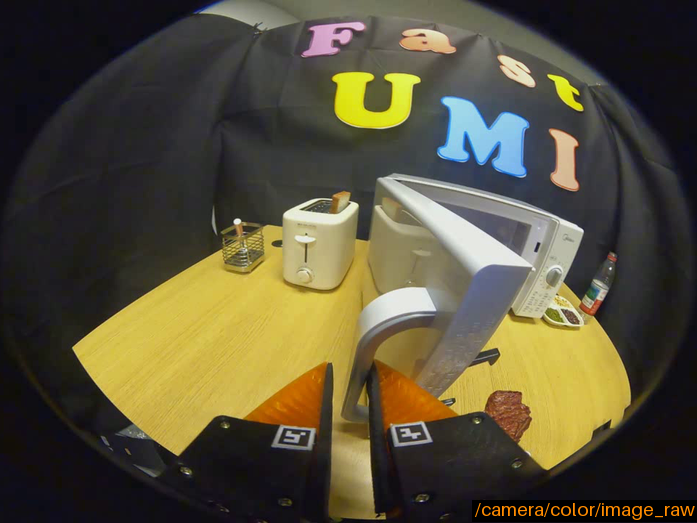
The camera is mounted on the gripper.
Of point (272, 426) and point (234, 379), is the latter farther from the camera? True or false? True
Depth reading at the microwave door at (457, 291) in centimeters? I'd say 9.6 cm.
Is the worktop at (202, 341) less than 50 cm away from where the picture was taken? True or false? True
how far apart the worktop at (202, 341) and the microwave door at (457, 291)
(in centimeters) It's about 36.2 cm.
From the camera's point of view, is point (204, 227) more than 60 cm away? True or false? True
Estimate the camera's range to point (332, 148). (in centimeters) Around 76.3 cm.
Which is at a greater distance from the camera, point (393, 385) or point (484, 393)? Looks like point (484, 393).
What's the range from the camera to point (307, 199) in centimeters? 85.3 cm or so.
